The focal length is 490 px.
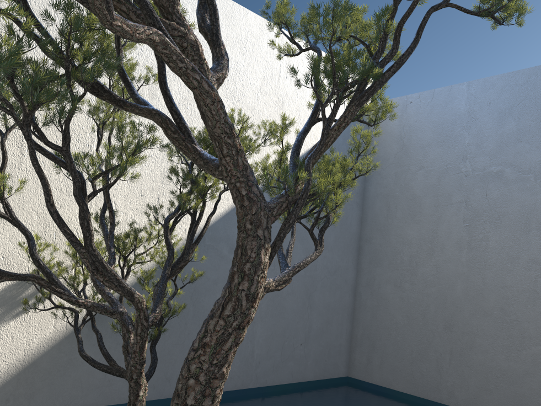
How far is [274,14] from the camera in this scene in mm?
2345

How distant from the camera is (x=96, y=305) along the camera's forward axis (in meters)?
2.01

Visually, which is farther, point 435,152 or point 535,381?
point 435,152

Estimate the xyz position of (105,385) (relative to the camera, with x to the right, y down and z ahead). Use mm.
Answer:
(-1060, 1170, 3057)

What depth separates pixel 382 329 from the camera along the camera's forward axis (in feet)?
14.7

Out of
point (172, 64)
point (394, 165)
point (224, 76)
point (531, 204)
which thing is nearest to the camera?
point (172, 64)

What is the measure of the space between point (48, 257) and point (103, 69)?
5.66ft

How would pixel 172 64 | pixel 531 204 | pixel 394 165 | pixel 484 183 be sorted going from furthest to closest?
pixel 394 165
pixel 484 183
pixel 531 204
pixel 172 64

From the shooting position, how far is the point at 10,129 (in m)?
2.11

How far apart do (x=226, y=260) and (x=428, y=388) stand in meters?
2.06

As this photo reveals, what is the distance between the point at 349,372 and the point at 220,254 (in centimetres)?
196

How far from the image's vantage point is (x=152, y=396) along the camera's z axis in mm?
3276

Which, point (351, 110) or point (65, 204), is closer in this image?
point (351, 110)

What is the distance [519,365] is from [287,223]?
2826 mm

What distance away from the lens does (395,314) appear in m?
4.41

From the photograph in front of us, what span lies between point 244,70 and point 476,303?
2.63 m

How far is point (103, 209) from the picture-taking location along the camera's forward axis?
2436 millimetres

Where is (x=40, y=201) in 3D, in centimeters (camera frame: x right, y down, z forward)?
(-134, -1, 286)

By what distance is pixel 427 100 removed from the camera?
4568 mm

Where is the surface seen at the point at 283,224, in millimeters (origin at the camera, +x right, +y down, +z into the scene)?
(47, 77, 1725)

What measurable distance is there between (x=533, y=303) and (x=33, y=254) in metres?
3.37

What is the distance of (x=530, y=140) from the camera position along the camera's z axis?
3.82 metres

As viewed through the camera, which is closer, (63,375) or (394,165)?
(63,375)
